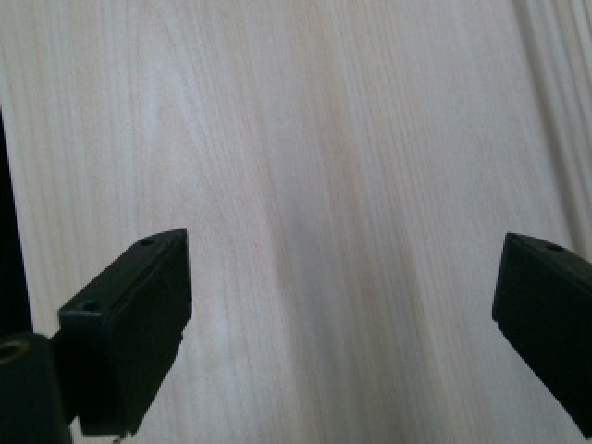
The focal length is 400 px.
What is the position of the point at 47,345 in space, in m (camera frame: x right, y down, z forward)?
(-0.038, 0.019, 0.061)

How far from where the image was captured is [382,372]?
0.476ft

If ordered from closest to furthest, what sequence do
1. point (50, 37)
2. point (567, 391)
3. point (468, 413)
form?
point (567, 391) → point (468, 413) → point (50, 37)

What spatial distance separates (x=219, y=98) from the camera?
158 millimetres

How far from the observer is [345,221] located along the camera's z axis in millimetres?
150

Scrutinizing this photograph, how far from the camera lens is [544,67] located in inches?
5.69

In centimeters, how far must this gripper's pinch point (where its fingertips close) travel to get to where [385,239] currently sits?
4.2

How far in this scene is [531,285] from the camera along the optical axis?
0.08 m

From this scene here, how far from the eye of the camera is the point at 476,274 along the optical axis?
0.14 metres

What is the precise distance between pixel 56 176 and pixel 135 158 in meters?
0.03

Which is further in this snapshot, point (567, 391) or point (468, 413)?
point (468, 413)

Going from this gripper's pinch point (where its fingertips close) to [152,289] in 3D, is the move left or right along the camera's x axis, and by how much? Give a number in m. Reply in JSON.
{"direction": "left", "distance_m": 0.038}

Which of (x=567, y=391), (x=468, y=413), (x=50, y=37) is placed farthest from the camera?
(x=50, y=37)

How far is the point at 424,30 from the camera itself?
150 millimetres

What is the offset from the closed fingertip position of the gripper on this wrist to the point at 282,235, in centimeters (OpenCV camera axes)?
(-1.6, -0.1, 4.0)

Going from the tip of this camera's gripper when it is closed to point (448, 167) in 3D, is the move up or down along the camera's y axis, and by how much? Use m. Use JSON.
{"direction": "up", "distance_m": 0.027}

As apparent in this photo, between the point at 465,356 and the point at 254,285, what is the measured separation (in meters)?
0.08

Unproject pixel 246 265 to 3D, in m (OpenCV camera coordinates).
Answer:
(-0.018, 0.016, 0.153)

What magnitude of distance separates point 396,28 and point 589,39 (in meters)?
0.07

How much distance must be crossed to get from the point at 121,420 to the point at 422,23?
157 millimetres

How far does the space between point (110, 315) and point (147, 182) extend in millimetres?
105

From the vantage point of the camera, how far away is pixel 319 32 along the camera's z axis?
0.15 meters

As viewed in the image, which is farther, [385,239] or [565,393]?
[385,239]

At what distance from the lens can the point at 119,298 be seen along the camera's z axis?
66 millimetres

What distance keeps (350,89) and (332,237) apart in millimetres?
57

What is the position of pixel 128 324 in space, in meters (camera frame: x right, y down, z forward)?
(-0.028, 0.017, 0.067)

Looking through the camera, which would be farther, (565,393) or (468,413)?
(468,413)
